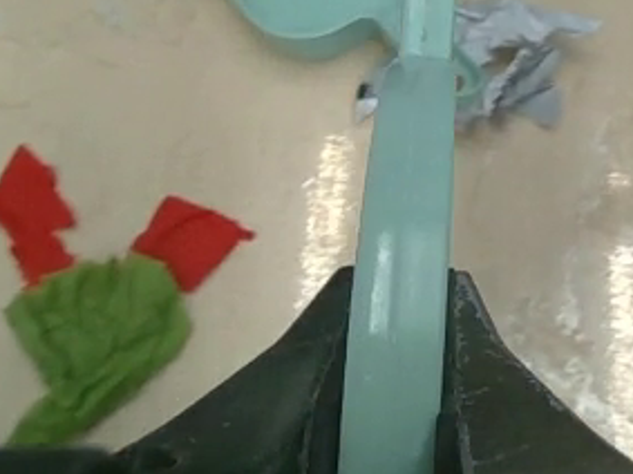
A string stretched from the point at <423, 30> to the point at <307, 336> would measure 5 centimetres.
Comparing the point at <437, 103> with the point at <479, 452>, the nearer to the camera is the point at <479, 452>.
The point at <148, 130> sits 50 centimetres from the camera.
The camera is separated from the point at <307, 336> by 11 centimetres.
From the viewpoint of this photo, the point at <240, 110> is 50 centimetres away.
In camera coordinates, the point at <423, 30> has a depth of 12 centimetres.
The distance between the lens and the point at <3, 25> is 52 centimetres.
